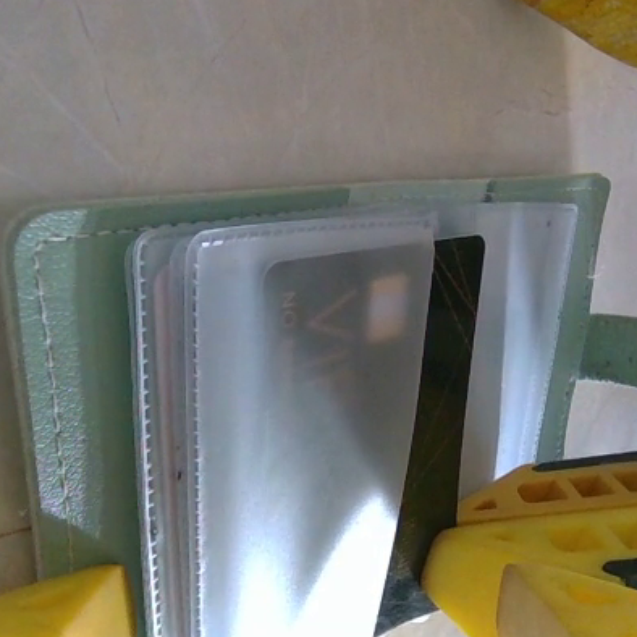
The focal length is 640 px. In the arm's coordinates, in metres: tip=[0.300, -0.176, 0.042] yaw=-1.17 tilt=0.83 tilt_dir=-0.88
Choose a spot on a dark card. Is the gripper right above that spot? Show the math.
Dark card: pixel (451, 390)
Spot straight below the gripper: (260, 569)
Offset right in the picture ≈ 0.048 m
Offset up in the picture ≈ 0.020 m
Picture right, in the arm's axes = (cos(yaw), sin(yaw)) = (cos(-1.17), sin(-1.17)) = (0.390, -0.921)
Picture up, in the arm's axes = (-sin(yaw), cos(yaw)) = (0.921, 0.390)
Move = offset right × picture right + offset up × picture up = 0.048 × (0.390, -0.921) + 0.020 × (0.921, 0.390) = (0.037, -0.036) m
New position = tip + move = (0.300, -0.176) + (0.037, -0.036) = (0.337, -0.212) m
Length of the move = √(0.037² + (-0.036)²) = 0.052 m
Lined up (within 0.02 m)? 0.052 ≥ 0.02, so no
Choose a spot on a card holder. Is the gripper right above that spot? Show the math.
Card holder: pixel (60, 406)
Spot straight below the gripper: (260, 569)
Offset right in the picture ≈ -0.026 m
Offset up in the picture ≈ 0.032 m
Picture right, in the arm's axes = (cos(yaw), sin(yaw)) = (cos(-1.17), sin(-1.17)) = (0.390, -0.921)
Picture up, in the arm's axes = (-sin(yaw), cos(yaw)) = (0.921, 0.390)
Move = offset right × picture right + offset up × picture up = -0.026 × (0.390, -0.921) + 0.032 × (0.921, 0.390) = (0.019, 0.036) m
New position = tip + move = (0.300, -0.176) + (0.019, 0.036) = (0.319, -0.140) m
Length of the move = √(0.019² + 0.036²) = 0.041 m
Lined up (within 0.02 m)? 0.041 ≥ 0.02, so no
